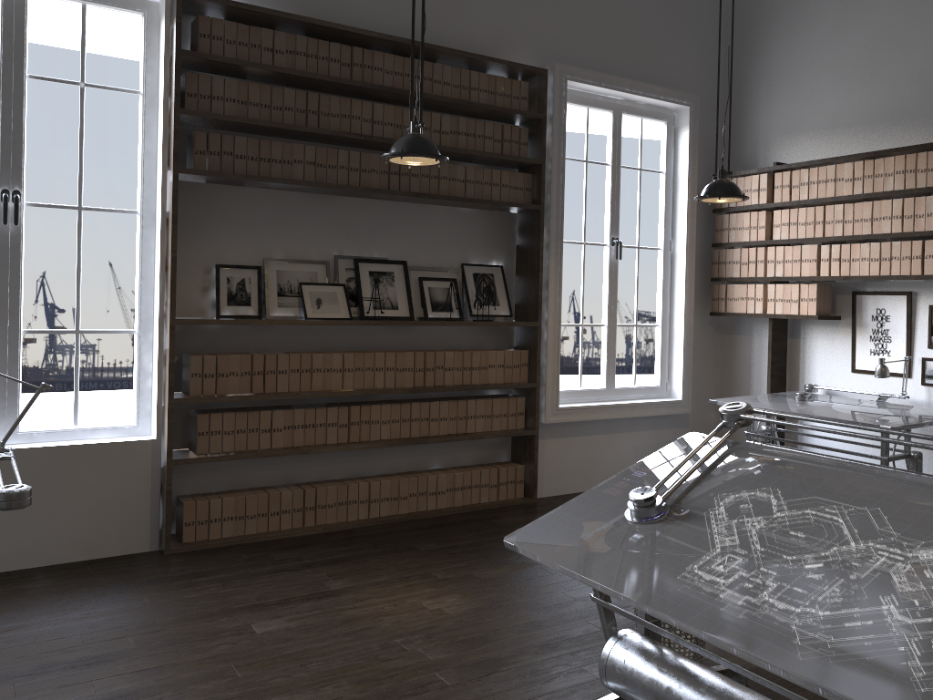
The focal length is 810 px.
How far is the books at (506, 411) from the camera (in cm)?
564.4
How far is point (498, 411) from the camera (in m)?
5.573
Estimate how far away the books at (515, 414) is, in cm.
567.8
